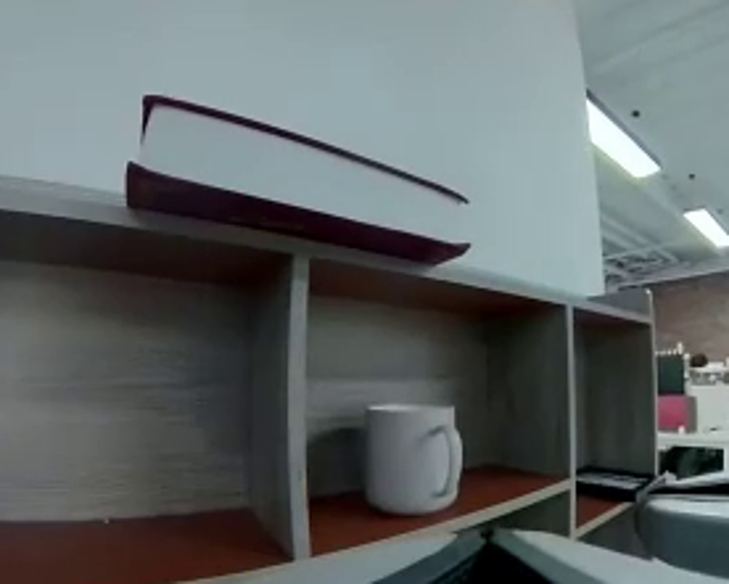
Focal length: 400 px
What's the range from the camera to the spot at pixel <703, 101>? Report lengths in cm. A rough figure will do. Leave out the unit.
179
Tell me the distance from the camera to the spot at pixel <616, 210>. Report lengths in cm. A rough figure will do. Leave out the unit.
322
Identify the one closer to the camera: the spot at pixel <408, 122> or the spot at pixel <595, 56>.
spot at pixel <408, 122>
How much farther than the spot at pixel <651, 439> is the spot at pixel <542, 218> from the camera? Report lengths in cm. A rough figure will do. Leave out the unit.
14
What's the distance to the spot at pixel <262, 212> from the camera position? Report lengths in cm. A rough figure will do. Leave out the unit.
24
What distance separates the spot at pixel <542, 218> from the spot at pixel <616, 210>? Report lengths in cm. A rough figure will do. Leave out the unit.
335
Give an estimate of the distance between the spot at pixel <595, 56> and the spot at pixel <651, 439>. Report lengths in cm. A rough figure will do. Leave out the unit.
216
